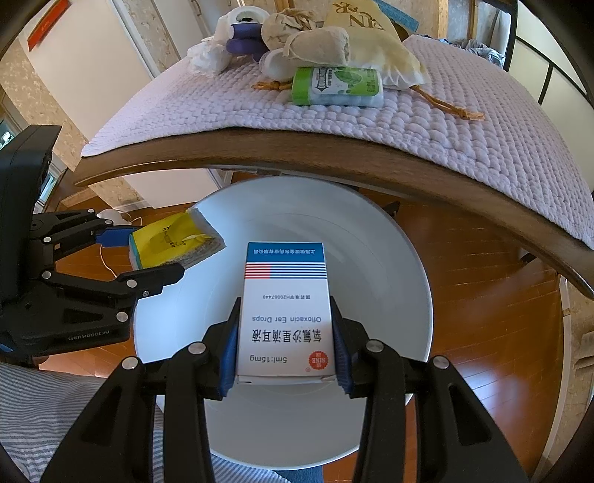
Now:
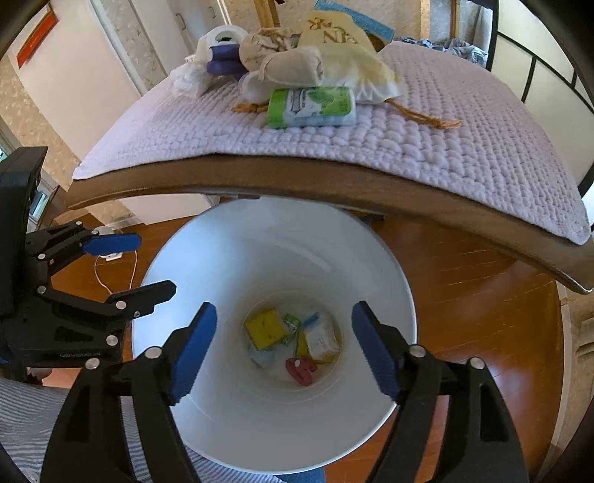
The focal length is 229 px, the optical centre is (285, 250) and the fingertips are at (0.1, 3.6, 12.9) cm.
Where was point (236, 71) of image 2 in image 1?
[257, 51]
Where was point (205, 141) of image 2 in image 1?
[223, 116]
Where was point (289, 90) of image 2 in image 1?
[314, 68]
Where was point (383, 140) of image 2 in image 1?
[410, 124]
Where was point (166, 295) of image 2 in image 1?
[174, 278]
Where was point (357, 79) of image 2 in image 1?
[383, 64]
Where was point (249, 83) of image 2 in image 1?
[272, 60]
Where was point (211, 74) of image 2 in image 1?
[230, 52]
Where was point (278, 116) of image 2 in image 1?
[303, 92]
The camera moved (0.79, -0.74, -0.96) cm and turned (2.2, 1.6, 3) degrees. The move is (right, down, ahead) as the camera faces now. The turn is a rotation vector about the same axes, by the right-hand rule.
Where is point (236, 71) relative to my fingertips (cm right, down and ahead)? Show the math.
Match in image 1: (257, 51)
Lens distortion: too large to triangulate
Depth by eye: about 18.2 cm
Right of the camera: about -5.2 cm
Down from the camera: about -18.7 cm
From the fingertips = (right, down, depth) - fingertips = (-5.2, -18.7, 18.2) - (0.1, 3.6, 12.9) = (-5.3, -22.3, 5.3) cm
Between the fingers? no
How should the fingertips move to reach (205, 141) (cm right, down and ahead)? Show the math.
Match in image 1: (223, 116)
Lens distortion: too large to triangulate
Depth by eye: about 16.7 cm
Right of the camera: about -6.7 cm
Down from the camera: about -9.0 cm
From the fingertips = (right, down, depth) - fingertips = (-6.7, -9.0, 16.7) - (0.1, 3.6, 12.9) = (-6.8, -12.6, 3.8) cm
Between the fingers? no
